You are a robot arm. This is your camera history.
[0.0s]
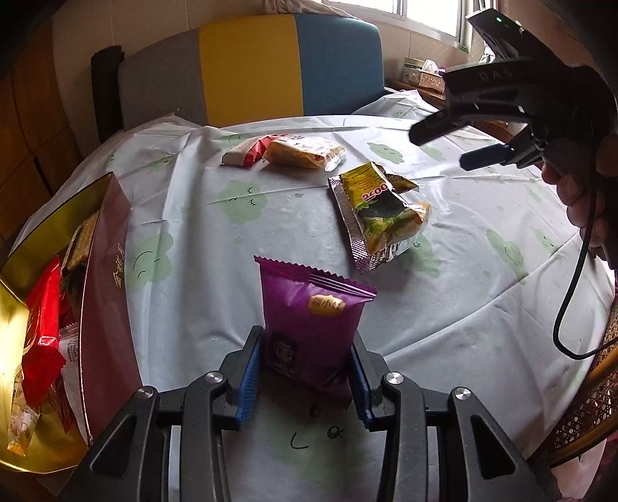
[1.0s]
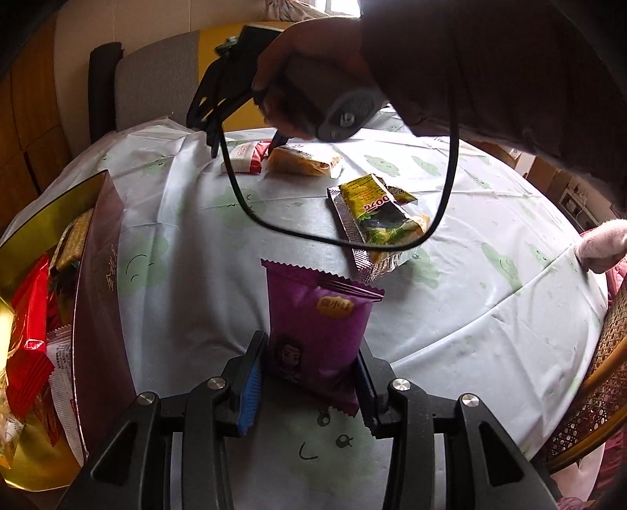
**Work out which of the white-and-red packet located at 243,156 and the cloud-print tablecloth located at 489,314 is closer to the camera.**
the cloud-print tablecloth

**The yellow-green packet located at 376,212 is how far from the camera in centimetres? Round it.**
about 17 cm

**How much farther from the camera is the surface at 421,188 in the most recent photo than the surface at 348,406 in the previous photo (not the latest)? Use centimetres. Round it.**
17 cm

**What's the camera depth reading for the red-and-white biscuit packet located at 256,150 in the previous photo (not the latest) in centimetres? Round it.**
about 25 cm

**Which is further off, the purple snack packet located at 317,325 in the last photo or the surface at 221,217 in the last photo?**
the surface at 221,217 in the last photo

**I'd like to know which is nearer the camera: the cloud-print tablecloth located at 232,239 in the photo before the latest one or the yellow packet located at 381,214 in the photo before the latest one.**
the yellow packet

